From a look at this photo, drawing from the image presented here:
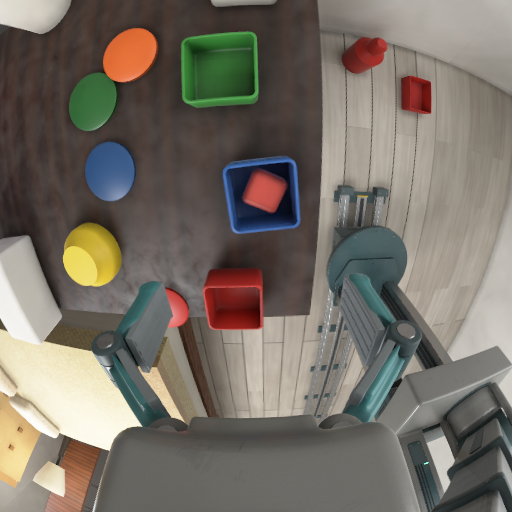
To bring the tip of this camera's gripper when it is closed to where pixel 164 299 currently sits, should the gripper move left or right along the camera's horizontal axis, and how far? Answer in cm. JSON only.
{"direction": "left", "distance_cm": 4.8}

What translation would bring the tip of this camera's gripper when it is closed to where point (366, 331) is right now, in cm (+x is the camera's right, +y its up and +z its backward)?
(4.9, -1.1, 3.5)

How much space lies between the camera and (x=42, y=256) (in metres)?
0.404

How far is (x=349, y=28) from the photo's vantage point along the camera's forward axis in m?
0.758

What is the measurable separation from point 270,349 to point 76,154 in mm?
1667

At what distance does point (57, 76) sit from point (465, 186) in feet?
6.166

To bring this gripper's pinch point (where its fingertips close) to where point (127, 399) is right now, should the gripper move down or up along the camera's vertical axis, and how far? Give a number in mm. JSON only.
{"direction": "down", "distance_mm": 30}

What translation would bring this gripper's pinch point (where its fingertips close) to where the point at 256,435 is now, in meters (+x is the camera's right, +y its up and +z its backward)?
(0.001, -0.020, 0.087)

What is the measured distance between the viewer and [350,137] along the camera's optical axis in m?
1.075

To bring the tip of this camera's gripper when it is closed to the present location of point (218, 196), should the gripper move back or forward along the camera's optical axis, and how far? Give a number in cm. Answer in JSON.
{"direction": "forward", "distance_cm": 22.5}

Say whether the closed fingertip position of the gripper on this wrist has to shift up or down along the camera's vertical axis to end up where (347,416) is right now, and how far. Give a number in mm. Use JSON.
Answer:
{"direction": "down", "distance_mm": 24}

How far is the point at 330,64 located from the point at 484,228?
4.956ft

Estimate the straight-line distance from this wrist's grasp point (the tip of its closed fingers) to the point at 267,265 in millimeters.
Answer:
278

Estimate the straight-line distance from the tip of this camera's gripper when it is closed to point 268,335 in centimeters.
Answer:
159.3

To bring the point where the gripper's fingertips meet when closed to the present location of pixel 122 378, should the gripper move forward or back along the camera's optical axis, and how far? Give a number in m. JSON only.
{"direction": "back", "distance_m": 0.057}

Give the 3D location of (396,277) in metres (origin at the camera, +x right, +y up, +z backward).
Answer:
(0.712, -0.109, -1.137)

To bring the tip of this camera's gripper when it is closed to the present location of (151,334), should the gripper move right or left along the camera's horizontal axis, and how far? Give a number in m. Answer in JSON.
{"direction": "left", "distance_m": 0.049}

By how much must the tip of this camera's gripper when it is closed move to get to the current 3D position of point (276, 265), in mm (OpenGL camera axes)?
(35, 6, -277)

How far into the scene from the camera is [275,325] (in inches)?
62.93

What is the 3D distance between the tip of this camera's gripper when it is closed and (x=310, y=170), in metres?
0.264
